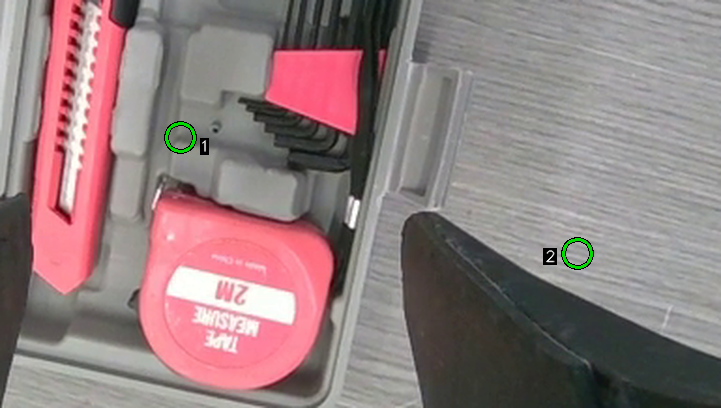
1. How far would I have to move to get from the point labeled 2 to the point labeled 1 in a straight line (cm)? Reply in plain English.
Roughly 13.7 centimetres in a straight line.
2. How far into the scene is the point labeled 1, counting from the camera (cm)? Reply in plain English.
Approximately 25.6 centimetres.
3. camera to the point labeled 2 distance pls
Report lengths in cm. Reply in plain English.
That's 28.6 centimetres.
